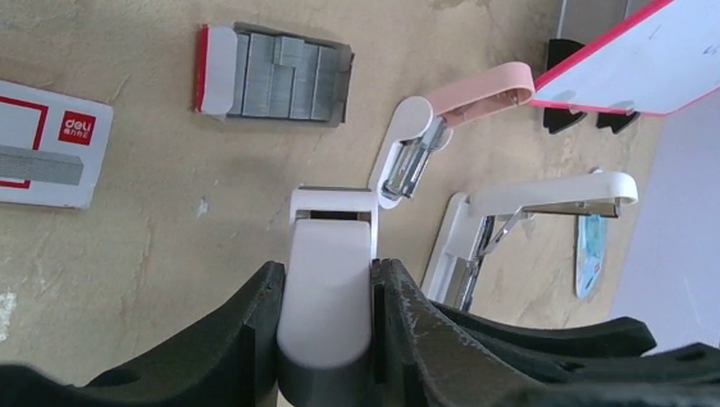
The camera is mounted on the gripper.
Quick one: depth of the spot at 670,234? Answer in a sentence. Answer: By my estimate, the spot at 670,234 is 74 cm from the camera.
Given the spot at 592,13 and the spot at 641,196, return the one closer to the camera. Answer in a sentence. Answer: Between the spot at 641,196 and the spot at 592,13, the nearer to the camera turns out to be the spot at 592,13.
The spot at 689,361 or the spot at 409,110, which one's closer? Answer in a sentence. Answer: Out of the spot at 409,110 and the spot at 689,361, closest to the camera is the spot at 689,361.
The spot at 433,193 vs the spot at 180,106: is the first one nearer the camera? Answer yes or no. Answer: No
